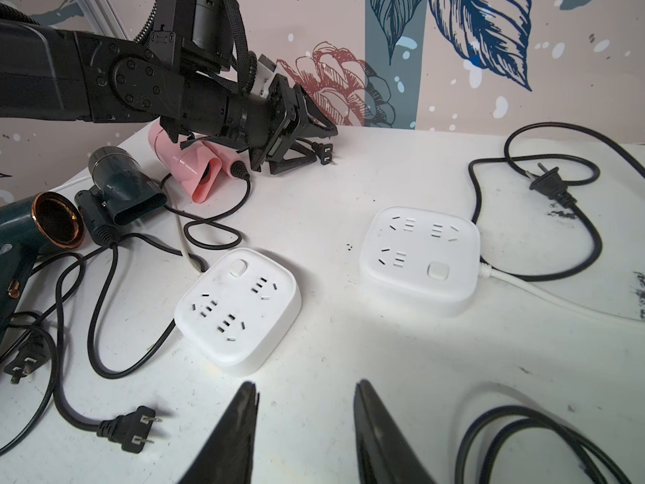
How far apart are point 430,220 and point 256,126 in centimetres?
21.3

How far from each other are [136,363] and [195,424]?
8.2cm

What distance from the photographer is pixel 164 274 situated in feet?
1.025

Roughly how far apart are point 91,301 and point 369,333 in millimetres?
316

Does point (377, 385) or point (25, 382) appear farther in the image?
point (25, 382)

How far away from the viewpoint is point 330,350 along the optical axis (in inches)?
9.31

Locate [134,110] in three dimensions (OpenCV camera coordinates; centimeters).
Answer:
(-16.0, -10.4, 21.9)

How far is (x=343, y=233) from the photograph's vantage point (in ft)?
1.046

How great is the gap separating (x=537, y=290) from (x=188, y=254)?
357 millimetres

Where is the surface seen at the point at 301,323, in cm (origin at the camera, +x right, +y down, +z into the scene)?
(-2.1, 7.1, 25.6)

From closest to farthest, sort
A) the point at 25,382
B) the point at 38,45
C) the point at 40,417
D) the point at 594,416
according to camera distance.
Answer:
1. the point at 38,45
2. the point at 594,416
3. the point at 40,417
4. the point at 25,382

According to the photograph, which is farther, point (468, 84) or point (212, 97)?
point (468, 84)

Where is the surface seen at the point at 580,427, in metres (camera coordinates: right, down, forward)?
(0.165, 0.111, 0.187)

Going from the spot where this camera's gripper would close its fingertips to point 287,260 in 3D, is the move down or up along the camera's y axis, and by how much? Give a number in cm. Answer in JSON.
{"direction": "up", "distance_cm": 3.1}

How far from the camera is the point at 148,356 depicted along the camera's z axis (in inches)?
9.47

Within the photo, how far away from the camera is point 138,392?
23.0 centimetres

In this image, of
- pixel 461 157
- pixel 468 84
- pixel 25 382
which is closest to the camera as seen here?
pixel 25 382

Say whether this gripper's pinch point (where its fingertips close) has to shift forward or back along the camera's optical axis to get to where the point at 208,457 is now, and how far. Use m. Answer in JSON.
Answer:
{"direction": "back", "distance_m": 0.034}

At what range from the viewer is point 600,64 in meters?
0.345

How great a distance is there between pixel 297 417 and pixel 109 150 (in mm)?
448

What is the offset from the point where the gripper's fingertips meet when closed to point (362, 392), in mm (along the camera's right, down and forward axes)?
(18, -6, -9)

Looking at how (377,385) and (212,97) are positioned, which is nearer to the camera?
(377,385)

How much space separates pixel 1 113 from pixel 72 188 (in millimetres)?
401

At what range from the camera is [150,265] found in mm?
324

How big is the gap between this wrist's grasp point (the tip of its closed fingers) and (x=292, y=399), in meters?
0.138

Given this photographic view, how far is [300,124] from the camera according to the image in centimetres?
31.4

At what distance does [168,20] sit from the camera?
0.753ft
